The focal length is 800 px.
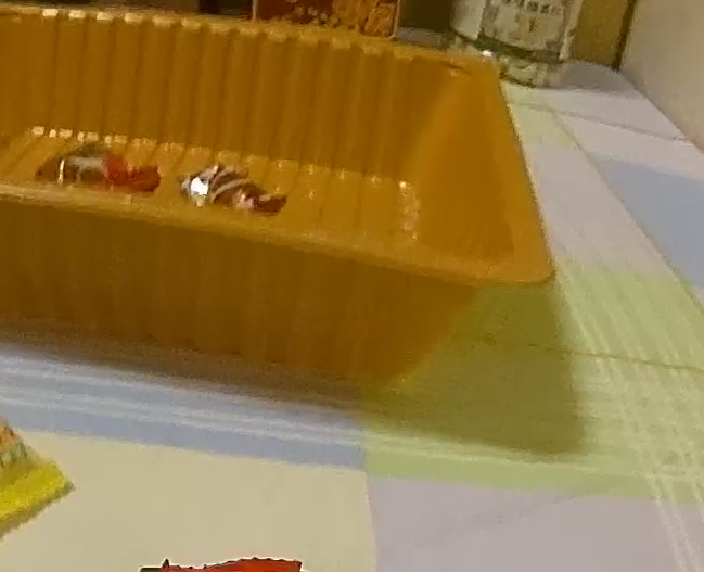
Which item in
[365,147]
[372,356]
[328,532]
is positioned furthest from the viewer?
[365,147]

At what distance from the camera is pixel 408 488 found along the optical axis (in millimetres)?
231

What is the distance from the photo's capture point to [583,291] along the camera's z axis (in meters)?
0.349

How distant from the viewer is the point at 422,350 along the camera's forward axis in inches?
10.01

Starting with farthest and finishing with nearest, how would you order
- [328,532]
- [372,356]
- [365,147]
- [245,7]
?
1. [245,7]
2. [365,147]
3. [372,356]
4. [328,532]

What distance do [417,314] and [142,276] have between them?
0.271ft

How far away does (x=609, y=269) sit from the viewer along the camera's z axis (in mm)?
373

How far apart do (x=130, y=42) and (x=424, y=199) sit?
0.536 feet

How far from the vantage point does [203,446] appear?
0.231 metres

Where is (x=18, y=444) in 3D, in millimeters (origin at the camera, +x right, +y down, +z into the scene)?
(-89, 42, 202)

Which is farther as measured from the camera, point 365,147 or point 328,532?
point 365,147

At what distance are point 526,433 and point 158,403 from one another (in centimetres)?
12.0

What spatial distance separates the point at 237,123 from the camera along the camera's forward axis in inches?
15.54

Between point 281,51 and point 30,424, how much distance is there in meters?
0.230

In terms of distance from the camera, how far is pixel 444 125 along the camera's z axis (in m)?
0.382

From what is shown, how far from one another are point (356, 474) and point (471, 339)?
0.292ft

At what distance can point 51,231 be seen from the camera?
0.229 metres

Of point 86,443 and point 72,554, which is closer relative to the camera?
point 72,554

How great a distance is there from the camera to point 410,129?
392 mm

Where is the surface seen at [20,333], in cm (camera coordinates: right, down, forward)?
(-11.2, 1.5, 25.9)

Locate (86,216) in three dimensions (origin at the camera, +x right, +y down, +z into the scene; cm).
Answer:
(-7.5, -2.1, 22.2)

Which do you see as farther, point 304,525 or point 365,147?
point 365,147

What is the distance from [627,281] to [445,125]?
111 mm
